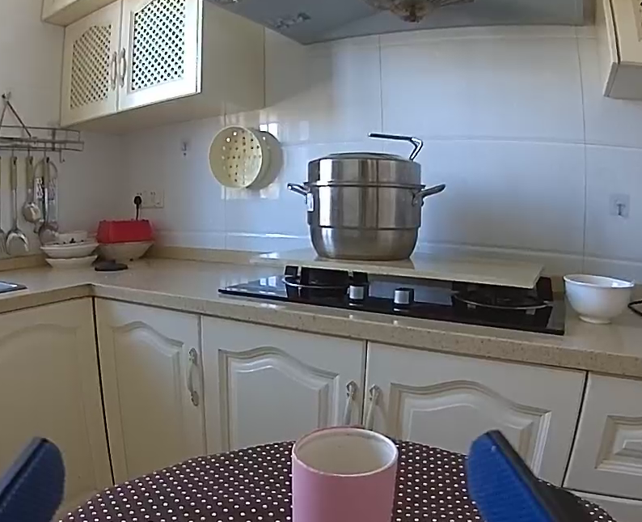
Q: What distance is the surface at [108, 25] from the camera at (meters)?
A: 1.548 meters
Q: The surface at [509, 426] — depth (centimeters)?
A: 78.7 centimeters
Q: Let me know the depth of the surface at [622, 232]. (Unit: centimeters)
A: 115.0 centimeters
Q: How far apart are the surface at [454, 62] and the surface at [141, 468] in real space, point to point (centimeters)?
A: 147.9 centimeters
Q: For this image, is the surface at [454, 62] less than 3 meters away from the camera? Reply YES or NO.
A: YES
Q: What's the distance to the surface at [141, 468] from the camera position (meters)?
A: 1.283 meters
